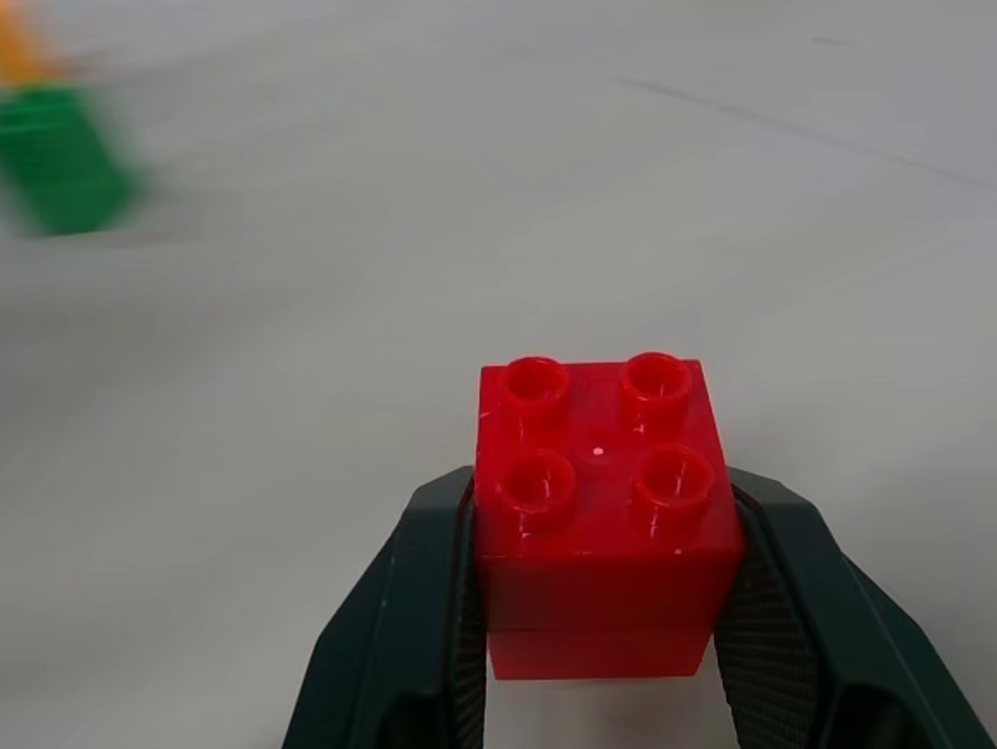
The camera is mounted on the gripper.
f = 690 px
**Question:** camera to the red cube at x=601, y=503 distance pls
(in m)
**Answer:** 0.078m

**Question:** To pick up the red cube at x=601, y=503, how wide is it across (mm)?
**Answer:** 29mm

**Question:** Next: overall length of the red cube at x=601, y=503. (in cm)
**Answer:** 4.2cm

